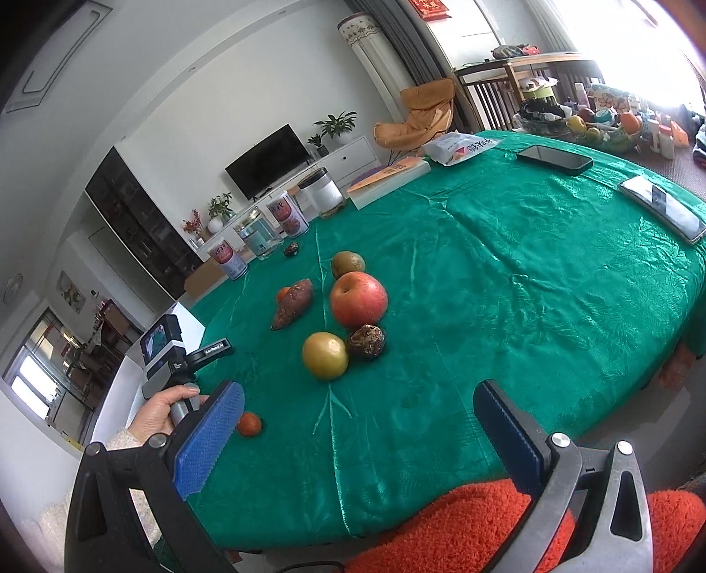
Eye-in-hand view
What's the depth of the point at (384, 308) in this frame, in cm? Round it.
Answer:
31
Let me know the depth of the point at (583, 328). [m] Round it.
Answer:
0.18
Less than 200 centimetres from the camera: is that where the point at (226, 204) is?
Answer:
Nope.
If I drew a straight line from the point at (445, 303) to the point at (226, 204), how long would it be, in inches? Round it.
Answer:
125
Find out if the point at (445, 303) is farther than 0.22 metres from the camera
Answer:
Yep.
